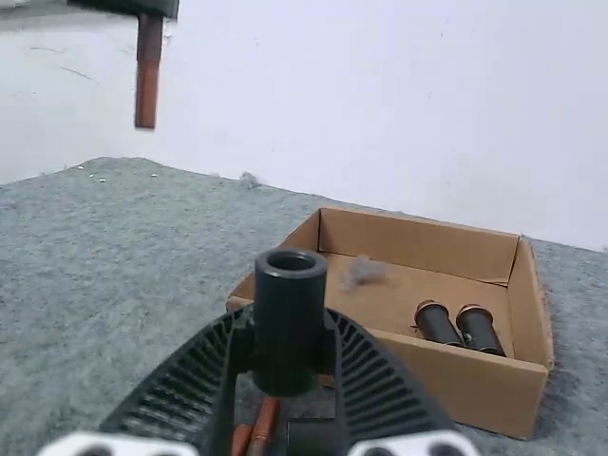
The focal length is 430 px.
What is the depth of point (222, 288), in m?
0.320
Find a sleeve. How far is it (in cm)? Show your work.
Position in the image: (287, 314)
Opposite edges: (285, 396), (291, 249)
Span in the image = sqrt((291 - 285)^2 + (396 - 249)^2) = 147 px
Physical span: about 3.8 cm
Distance from the camera = focal length * physical span / span in the image = 430 * 3.8 / 147 = 11.1 cm
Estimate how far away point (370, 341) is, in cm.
10.3
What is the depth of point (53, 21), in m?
0.714
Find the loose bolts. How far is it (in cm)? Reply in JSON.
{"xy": [267, 417], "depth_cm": 20.3}
